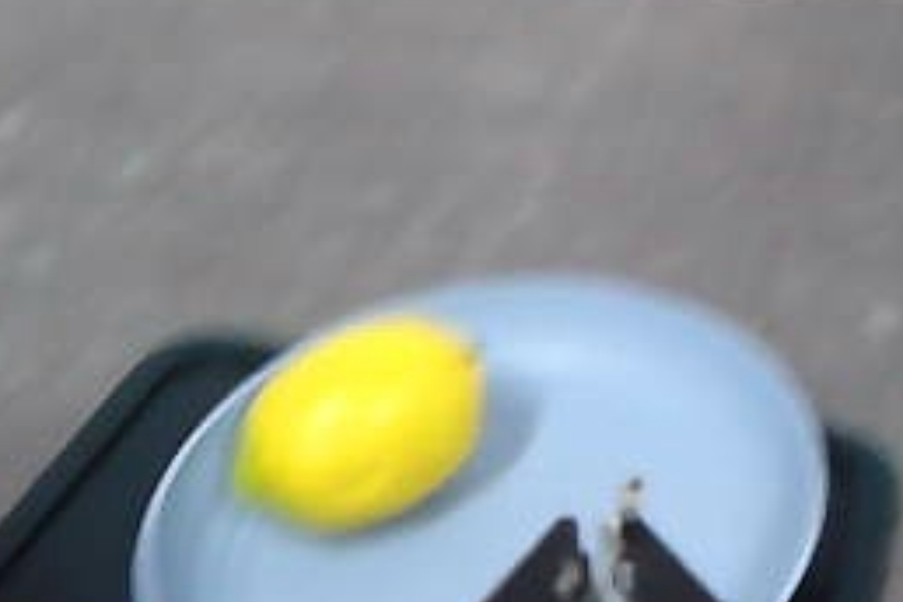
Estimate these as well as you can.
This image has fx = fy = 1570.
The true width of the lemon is two inches.
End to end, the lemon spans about three inches.
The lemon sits eighteen inches from the camera.
